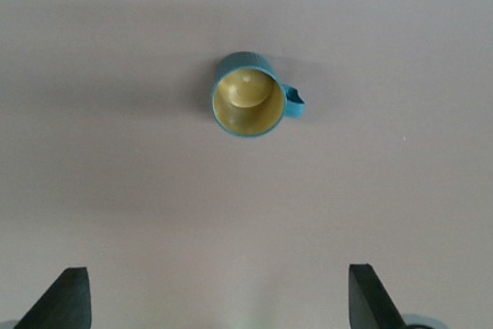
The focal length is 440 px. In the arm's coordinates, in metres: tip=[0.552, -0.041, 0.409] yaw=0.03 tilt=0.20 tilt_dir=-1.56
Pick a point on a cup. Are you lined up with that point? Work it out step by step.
Cup: pixel (249, 99)
Where the gripper would land: (236, 70)
Offset right in the image: about 0.015 m
Offset up in the image: about -0.049 m
Image right, in the arm's axes = (cos(yaw), sin(yaw)) = (cos(0.03), sin(0.03)) = (1.000, 0.030)
Image up, in the arm's axes = (-sin(yaw), cos(yaw)) = (-0.030, 1.000)
Move = offset right * image right + offset up * image up = 0.015 * (1.000, 0.030) + (-0.049) * (-0.030, 1.000) = (0.016, -0.049) m
Goal = tip + move = (0.552, -0.041) + (0.016, -0.049) = (0.568, -0.090) m
Length of the move = sqrt(0.016^2 + (-0.049)^2) = 0.052 m
Lined up (within 0.02 m)? 0.052 >= 0.02, so no
